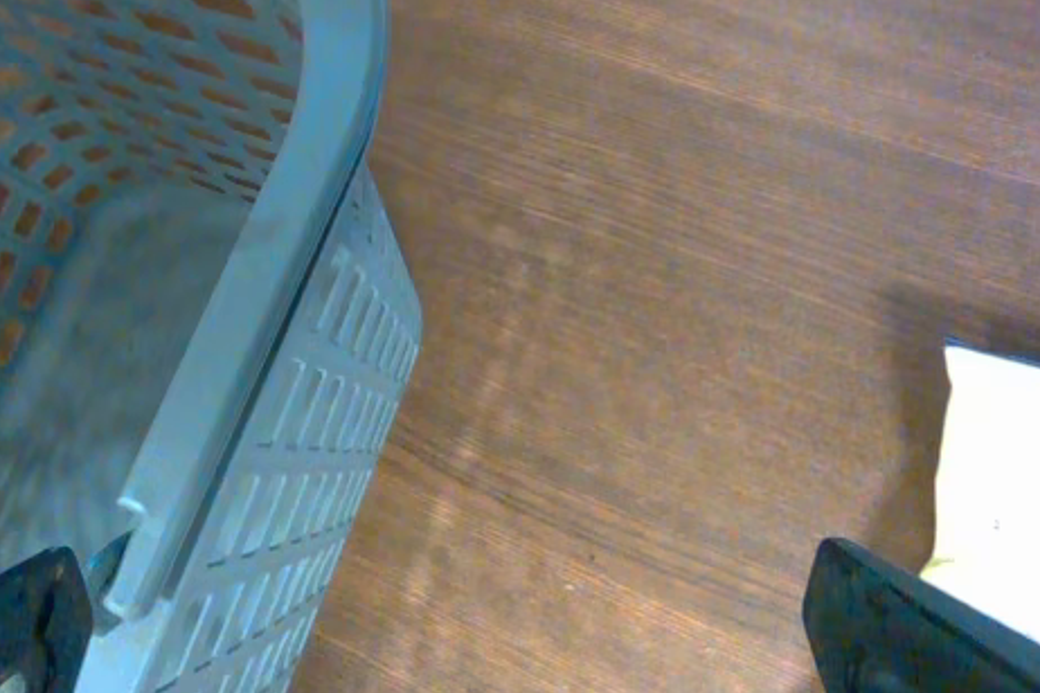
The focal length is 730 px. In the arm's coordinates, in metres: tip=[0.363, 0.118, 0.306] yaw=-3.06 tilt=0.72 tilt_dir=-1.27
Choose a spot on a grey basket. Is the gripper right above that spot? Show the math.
Grey basket: at (77, 309)
Where the gripper would land: (560, 529)
Offset right in the picture ≈ -0.283 m
Offset up in the picture ≈ 0.125 m
Picture right, in the arm's axes = (cos(yaw), sin(yaw)) = (cos(-3.06), sin(-3.06)) = (-0.997, -0.082)
Picture up, in the arm's axes = (-sin(yaw), cos(yaw)) = (0.082, -0.997)
Move = offset right × picture right + offset up × picture up = -0.283 × (-0.997, -0.082) + 0.125 × (0.082, -0.997) = (0.292, -0.101) m
Target = tip + move = (0.363, 0.118) + (0.292, -0.101) = (0.655, 0.017) m
Distance to move = √(0.292² + (-0.101)²) = 0.309 m
Lined up (within 0.02 m)? 0.309 ≥ 0.02, so no
